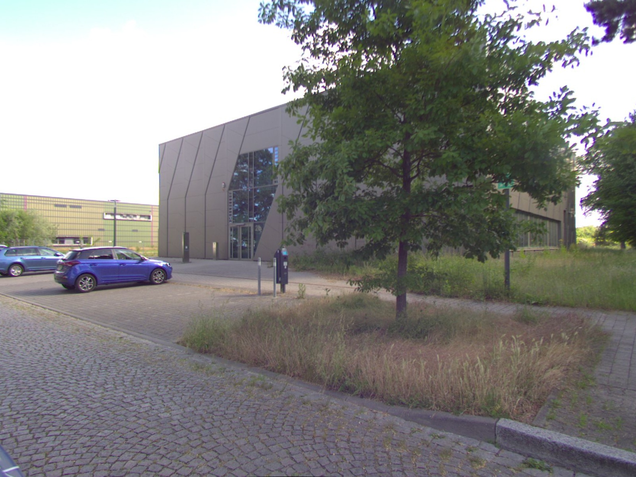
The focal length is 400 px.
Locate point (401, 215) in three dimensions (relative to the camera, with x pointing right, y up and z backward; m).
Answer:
(1.11, 0.30, -5.41)

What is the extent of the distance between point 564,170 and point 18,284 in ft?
62.3

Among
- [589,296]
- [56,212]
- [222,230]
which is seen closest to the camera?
[589,296]

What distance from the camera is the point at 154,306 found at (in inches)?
392

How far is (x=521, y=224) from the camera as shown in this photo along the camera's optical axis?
7083 millimetres

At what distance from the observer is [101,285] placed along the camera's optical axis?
43.3ft

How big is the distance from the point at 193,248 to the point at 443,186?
1116 inches

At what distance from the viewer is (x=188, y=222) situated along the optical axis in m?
31.5

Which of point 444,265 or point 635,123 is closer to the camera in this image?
point 635,123

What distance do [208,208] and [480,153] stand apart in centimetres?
2690

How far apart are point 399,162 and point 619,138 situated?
3.13m

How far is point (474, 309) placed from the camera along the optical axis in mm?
8240

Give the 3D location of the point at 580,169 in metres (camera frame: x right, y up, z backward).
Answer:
(3.30, 0.85, -5.23)

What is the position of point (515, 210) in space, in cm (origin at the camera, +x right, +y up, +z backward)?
(328, 45, -684)

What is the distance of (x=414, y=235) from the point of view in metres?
5.59

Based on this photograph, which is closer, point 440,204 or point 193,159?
point 440,204

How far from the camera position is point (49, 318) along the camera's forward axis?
8.34 metres

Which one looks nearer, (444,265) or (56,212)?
(444,265)

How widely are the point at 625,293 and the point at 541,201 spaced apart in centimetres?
554

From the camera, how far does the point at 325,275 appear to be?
1648 cm

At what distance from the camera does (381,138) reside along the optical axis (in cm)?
494

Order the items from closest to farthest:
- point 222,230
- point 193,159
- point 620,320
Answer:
point 620,320, point 222,230, point 193,159

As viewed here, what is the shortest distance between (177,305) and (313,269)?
9583 millimetres
